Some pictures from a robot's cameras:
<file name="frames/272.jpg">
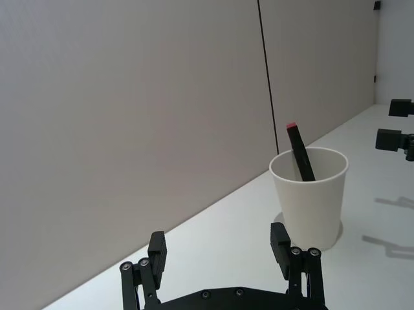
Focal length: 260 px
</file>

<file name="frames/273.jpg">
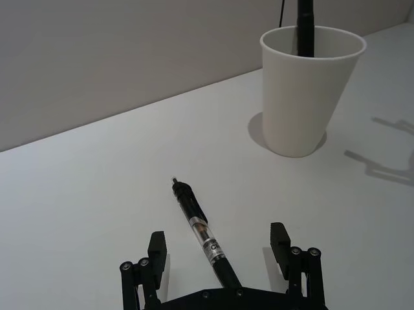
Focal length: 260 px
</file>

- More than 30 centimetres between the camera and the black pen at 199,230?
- No
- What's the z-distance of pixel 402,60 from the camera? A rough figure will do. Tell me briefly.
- Depth: 47 centimetres.
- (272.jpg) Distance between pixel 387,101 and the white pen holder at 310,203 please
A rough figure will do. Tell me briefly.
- It's about 63 centimetres.
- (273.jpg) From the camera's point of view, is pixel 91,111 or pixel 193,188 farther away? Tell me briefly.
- Looks like pixel 91,111.
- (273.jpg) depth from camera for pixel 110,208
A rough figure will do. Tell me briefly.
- It's about 23 centimetres away.
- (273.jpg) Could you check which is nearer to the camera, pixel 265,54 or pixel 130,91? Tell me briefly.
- Pixel 265,54, it seems.
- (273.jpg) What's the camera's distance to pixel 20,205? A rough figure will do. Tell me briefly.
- Somewhere near 23 centimetres.
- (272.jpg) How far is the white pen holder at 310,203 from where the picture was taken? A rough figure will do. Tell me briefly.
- It's about 29 centimetres away.
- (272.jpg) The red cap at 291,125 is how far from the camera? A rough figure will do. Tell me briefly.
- It's 34 centimetres away.
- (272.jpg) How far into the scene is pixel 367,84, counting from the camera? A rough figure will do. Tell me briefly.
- Roughly 71 centimetres.
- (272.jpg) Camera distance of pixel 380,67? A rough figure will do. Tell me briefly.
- Roughly 71 centimetres.
